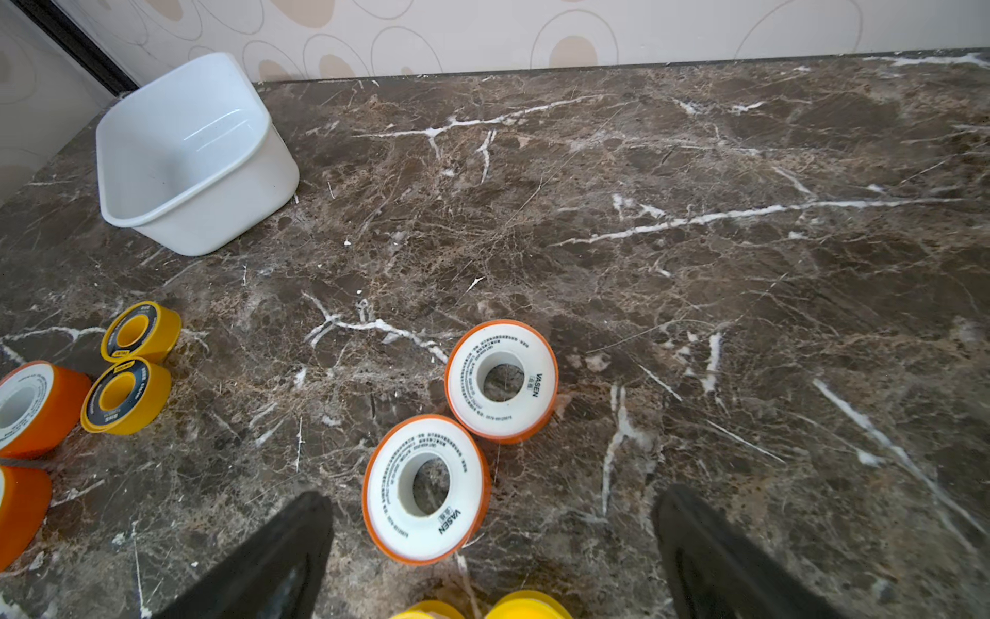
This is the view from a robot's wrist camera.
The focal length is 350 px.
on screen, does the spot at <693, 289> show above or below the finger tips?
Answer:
above
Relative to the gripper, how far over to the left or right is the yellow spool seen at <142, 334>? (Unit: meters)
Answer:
left 0.303 m
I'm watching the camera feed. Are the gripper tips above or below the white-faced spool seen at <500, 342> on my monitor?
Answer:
below
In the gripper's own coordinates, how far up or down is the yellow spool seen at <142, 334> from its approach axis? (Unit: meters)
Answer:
down 0.064 m
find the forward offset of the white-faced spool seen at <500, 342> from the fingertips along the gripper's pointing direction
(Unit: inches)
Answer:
5.2 in
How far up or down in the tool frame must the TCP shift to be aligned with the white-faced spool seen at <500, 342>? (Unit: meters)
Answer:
down 0.033 m
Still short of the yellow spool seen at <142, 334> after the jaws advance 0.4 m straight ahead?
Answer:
no
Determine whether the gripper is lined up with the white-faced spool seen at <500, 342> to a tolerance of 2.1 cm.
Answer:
no
